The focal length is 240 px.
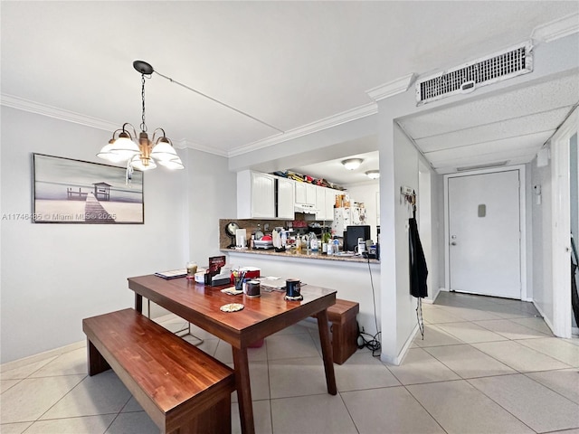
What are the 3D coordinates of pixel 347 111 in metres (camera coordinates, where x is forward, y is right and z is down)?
(2.46, 0.59, -1.06)

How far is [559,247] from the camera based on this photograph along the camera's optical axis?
8.25 feet

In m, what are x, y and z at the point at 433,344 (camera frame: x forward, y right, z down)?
(2.47, 1.46, 1.30)

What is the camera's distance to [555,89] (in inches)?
65.3

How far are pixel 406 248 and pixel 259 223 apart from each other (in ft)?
8.65

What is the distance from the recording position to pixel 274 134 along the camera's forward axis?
10.1 feet

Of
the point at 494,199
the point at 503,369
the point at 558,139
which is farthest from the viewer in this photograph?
the point at 494,199

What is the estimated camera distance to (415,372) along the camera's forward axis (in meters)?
2.03

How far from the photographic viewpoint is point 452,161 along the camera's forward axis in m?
3.52

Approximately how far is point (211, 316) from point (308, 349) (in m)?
1.48

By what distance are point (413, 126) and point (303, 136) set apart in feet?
3.92

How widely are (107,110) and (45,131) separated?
0.60 metres

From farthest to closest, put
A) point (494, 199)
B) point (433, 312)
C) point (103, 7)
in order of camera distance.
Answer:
point (494, 199)
point (433, 312)
point (103, 7)

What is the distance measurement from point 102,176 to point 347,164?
3371mm

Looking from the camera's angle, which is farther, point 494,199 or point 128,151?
point 494,199

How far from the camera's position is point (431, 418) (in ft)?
5.09

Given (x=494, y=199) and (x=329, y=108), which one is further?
(x=494, y=199)

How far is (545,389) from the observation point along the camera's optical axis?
180cm

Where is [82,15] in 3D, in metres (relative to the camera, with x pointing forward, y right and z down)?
(1.35, -1.15, -1.12)

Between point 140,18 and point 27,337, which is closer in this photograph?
point 140,18

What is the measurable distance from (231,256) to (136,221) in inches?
55.3

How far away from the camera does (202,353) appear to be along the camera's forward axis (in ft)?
4.94

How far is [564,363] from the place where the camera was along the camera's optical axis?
6.85 feet
